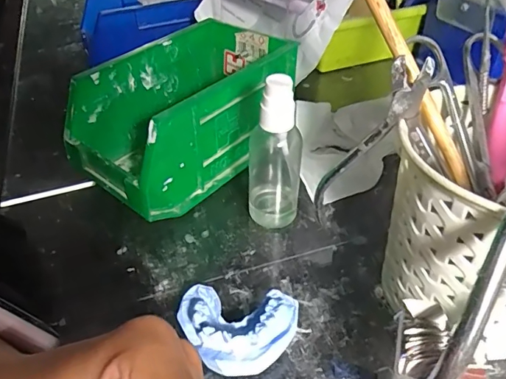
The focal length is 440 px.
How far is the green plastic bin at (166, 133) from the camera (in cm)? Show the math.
Opposite edges: (72, 77), (295, 76)
Actual size ≈ 18.1 cm
Size in pixels = √((295 - 72)² + (77 - 76)²) = 223 px
Depth = focal length × actual size / size in pixels = 440 × 18.1 / 223 = 35.7 cm
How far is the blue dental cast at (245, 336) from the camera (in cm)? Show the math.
Opposite edges: (177, 319), (298, 319)
Actual size ≈ 6.7 cm
Size in pixels = 298 - 177 = 121 px
Depth = focal length × actual size / size in pixels = 440 × 6.7 / 121 = 24.4 cm
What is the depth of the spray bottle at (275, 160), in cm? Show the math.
Opposite edges: (278, 73), (271, 228)
Actual size ≈ 10.3 cm
Size in pixels = √((278 - 271)² + (228 - 73)²) = 155 px
Depth = focal length × actual size / size in pixels = 440 × 10.3 / 155 = 29.2 cm
